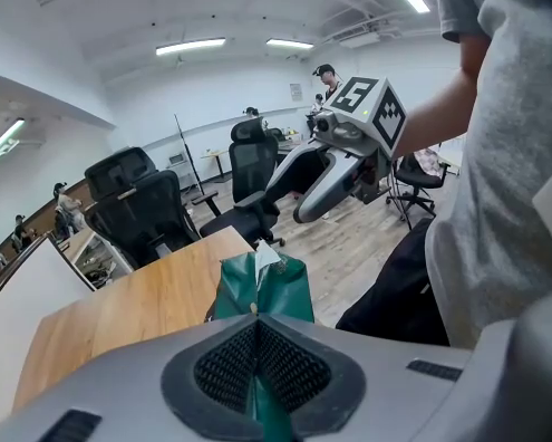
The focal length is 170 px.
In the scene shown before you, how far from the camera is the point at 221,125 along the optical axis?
3.834 m

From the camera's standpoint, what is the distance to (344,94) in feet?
0.584

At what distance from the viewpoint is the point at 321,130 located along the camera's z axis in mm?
211

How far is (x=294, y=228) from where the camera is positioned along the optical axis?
1.897 meters

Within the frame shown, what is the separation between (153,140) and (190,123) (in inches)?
37.85

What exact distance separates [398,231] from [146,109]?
5017 mm

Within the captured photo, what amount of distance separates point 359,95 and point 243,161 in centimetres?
126.9

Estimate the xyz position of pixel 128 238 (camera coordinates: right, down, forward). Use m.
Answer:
(-0.788, 0.088, 0.702)

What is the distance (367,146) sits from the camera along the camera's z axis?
171mm

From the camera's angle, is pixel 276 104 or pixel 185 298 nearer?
pixel 185 298

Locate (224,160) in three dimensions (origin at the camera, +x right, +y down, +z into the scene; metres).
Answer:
(-1.341, -1.645, 4.223)

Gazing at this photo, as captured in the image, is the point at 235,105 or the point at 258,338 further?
the point at 235,105

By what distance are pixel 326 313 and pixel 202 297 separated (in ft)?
3.131

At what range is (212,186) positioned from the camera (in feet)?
13.010

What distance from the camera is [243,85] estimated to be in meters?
3.674

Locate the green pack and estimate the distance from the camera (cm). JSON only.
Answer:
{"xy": [260, 290], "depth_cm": 12.4}

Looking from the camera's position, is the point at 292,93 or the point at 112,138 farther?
the point at 292,93

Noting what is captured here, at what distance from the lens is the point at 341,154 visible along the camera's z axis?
18.8cm
